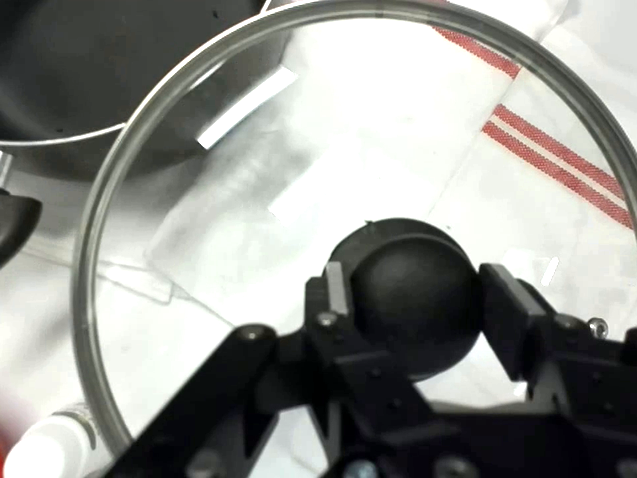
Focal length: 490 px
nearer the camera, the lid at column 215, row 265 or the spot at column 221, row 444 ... The spot at column 221, row 444.
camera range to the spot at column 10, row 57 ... 343 millimeters.
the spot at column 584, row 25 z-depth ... 355 millimeters.
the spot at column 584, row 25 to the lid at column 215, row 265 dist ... 317 millimeters.
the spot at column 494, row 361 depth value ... 322 millimeters.
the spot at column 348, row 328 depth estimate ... 123 millimeters.
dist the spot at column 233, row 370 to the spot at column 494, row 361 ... 261 millimeters.
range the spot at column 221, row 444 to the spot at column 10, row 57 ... 361 millimeters.
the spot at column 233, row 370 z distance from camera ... 105 millimeters.
